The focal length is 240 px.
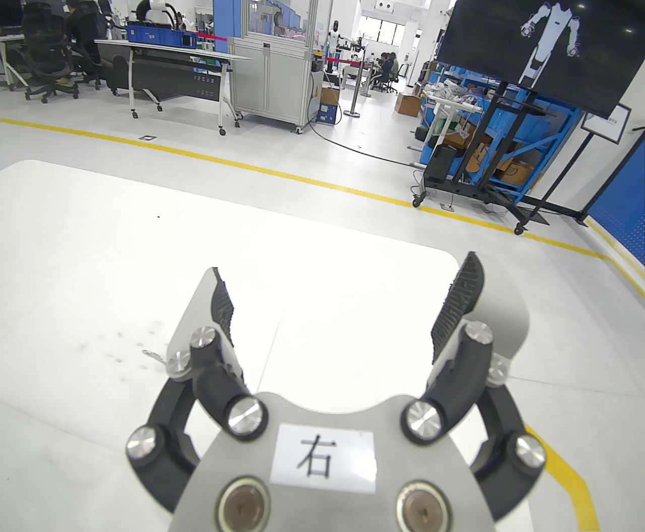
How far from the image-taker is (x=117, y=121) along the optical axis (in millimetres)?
2504

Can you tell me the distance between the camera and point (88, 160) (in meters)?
1.844

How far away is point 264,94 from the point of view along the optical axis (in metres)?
2.933

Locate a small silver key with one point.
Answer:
[151, 355]

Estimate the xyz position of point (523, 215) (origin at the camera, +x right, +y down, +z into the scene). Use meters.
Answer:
(1.711, -0.357, 2.136)

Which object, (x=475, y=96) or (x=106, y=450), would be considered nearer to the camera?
(x=106, y=450)

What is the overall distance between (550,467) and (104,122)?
4374mm

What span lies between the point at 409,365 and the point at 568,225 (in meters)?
3.181

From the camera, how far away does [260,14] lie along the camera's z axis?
101.86 inches

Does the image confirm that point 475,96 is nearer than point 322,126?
Yes

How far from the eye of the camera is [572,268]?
1881 millimetres

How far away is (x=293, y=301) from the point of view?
352 millimetres

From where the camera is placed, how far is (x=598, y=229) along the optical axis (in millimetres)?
2492

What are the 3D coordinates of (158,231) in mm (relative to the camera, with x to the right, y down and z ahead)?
(-298, -41, 401)

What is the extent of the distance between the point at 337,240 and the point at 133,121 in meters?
3.441

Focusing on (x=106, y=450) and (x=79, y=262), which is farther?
(x=79, y=262)

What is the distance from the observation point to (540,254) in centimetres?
194.6

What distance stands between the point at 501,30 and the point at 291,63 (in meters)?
2.120
